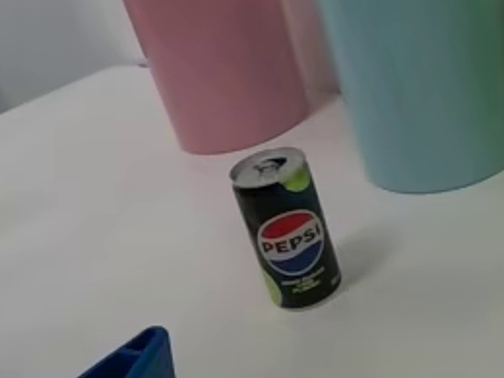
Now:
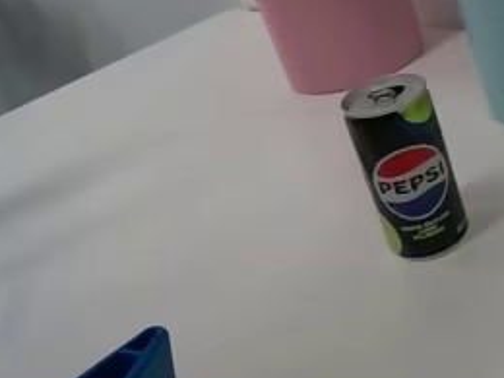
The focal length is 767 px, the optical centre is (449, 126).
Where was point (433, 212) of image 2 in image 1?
[310, 268]
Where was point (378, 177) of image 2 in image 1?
[262, 238]
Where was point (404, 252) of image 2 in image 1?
[284, 303]
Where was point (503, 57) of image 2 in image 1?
[376, 129]
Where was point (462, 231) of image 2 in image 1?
[335, 284]
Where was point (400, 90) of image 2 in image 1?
[282, 162]
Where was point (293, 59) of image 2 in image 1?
[183, 121]
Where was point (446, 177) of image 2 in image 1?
[322, 237]
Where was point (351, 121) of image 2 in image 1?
[239, 189]
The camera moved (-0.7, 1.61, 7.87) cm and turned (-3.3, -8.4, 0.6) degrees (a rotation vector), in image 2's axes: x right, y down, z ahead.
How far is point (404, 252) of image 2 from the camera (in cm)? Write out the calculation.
In image 1: (284, 303)
Lens distortion: small
Without the rotation = (284, 303) rotated by (3.3, 8.4, -0.6) degrees = (402, 255)
Parallax in y = 255 - 252 = 3 px, too small to triangulate
Estimated depth: about 46.7 cm
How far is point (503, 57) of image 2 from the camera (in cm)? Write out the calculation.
In image 1: (376, 129)
Lens distortion: small
Without the rotation = (376, 129) rotated by (3.3, 8.4, -0.6) degrees = (489, 85)
Parallax in y = 85 - 57 = 28 px
Pixels from centre = 85 - 126 = -41 px
Depth = (focal length * move down - pixels from centre * move ahead) / parallax = (767 * 1.61 - (-41) * 7.87) / 28 = (1234.87 - (-322.67)) / 28 = 1557.54 / 28 = 55.6 cm
